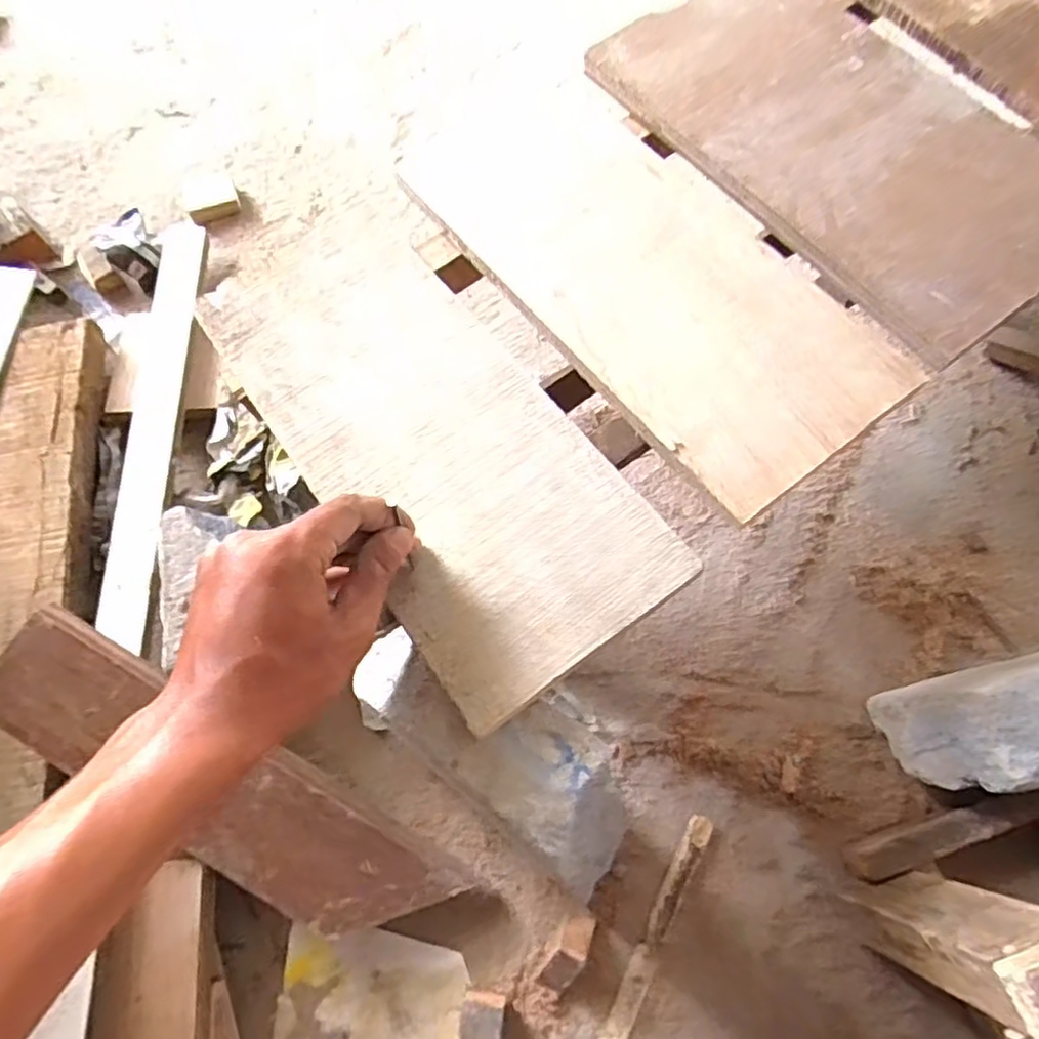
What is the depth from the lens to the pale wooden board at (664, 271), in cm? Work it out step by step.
Opposite edges: (460, 117), (839, 452)
Real size parallel to the image plane ≈ 34.2 cm
Size in the image = √((839 - 460)² + (452 - 117)²) = 506 px
Focal length ≈ 680 px
Distance = focal length × real size / size in the image = 680 × 34.2 / 506 = 46.0 cm
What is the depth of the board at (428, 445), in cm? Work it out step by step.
Opposite edges: (240, 270), (553, 684)
Real size parallel to the image plane ≈ 30.6 cm
Size in the image = √((553 - 240)² + (684 - 270)²) = 519 px
Distance = focal length × real size / size in the image = 680 × 30.6 / 519 = 40.1 cm
